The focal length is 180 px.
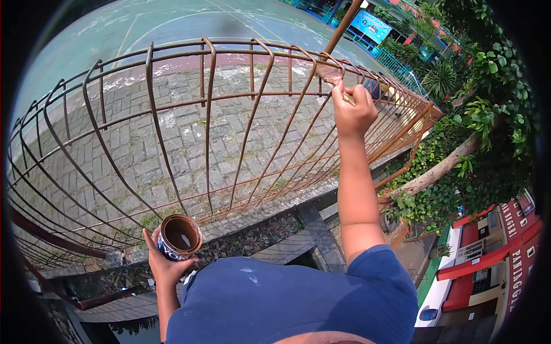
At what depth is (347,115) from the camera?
0.28m

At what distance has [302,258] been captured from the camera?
1.77 metres

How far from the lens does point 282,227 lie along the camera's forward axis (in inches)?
65.22

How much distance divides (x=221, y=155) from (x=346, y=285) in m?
1.23

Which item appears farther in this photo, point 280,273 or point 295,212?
point 295,212

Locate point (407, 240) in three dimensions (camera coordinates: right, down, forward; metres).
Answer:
(3.241, 1.613, 3.269)

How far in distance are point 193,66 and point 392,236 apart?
3.89m

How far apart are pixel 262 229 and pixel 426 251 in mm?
5554

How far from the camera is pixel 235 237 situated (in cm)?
140.7

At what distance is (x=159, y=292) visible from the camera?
27.8 cm

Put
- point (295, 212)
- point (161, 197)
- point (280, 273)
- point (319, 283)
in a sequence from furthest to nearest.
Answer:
point (295, 212), point (161, 197), point (280, 273), point (319, 283)

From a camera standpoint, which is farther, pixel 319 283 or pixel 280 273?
pixel 280 273

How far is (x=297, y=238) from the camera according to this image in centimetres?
154.1

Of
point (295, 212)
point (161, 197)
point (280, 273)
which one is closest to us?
point (280, 273)

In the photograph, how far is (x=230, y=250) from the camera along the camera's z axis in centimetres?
136.8

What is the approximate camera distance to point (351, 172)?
336 mm

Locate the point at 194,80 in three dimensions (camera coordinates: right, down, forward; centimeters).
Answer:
(-86.1, -99.7, 150.6)

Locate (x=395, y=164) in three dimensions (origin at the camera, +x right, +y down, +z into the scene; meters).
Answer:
(2.432, -0.226, 3.024)

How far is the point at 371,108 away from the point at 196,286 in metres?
0.49

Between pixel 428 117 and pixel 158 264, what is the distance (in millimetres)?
1813

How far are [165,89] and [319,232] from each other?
208.1cm

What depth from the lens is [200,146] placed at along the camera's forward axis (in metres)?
1.24
